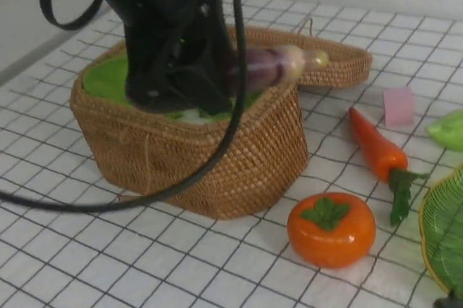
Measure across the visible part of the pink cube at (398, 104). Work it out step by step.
Real size ≈ 5.3 cm
Opposite edges: (398, 87), (398, 129)
Size in the image = 129 - 87 = 42 px
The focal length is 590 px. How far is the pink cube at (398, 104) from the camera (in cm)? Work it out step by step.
Depth = focal length · real size / size in the image = 590 · 5.3 / 42 = 74.5 cm
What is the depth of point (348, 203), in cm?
58.9
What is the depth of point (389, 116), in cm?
75.2
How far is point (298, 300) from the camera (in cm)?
58.2
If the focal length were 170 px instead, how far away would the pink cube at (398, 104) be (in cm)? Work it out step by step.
Depth = focal length · real size / size in the image = 170 · 5.3 / 42 = 21.5 cm
